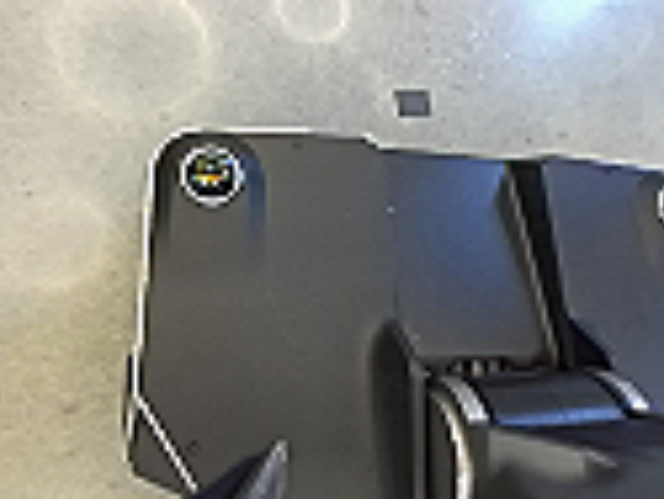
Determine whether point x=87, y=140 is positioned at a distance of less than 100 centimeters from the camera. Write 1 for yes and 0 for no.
1
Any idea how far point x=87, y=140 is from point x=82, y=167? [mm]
39 millimeters
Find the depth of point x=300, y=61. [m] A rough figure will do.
0.83 meters
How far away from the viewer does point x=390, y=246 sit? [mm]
472 millimeters
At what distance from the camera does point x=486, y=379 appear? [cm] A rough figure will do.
39 centimeters
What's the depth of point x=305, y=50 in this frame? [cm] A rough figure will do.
84 centimeters
